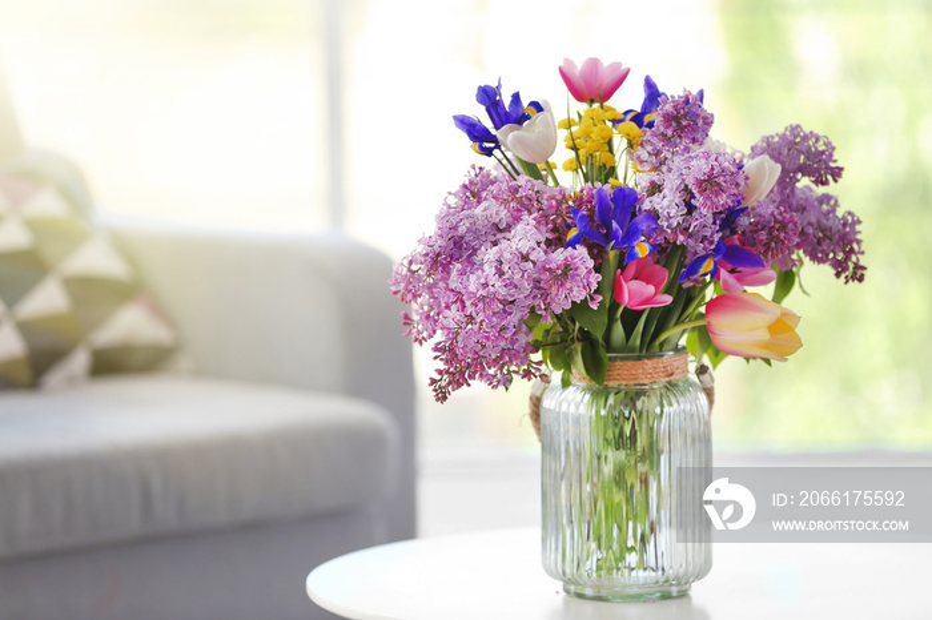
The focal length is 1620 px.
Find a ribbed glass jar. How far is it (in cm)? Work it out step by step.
Pixel: (626, 483)
Endpoints: (621, 600), (631, 355)
Span in pixels = sqrt((631 - 621)^2 + (600 - 355)^2) = 245 px
Real span ≈ 21.0 cm
Depth = focal length * real span / span in pixels = 1620 * 21.0 / 245 = 138.9 cm
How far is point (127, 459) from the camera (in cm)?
188.4
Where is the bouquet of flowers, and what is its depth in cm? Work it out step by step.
Pixel: (618, 238)
Endpoints: (394, 274), (854, 214)
Span in pixels = sqrt((854 - 394)^2 + (274 - 214)^2) = 464 px
Real span ≈ 38.6 cm
Depth = focal length * real span / span in pixels = 1620 * 38.6 / 464 = 134.8 cm
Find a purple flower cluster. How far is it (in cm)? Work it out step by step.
Pixel: (491, 278)
Endpoints: (436, 395), (537, 182)
Span in pixels = sqrt((537 - 436)^2 + (395 - 182)^2) = 236 px
Real span ≈ 19.2 cm
Depth = focal length * real span / span in pixels = 1620 * 19.2 / 236 = 131.8 cm
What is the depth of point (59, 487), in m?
1.83
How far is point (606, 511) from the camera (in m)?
1.38
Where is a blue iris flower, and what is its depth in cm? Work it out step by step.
Pixel: (615, 224)
Endpoints: (573, 216), (655, 230)
Span in pixels = sqrt((655 - 573)^2 + (230 - 216)^2) = 83 px
Real span ≈ 6.8 cm
Depth = focal length * real span / span in pixels = 1620 * 6.8 / 83 = 132.7 cm
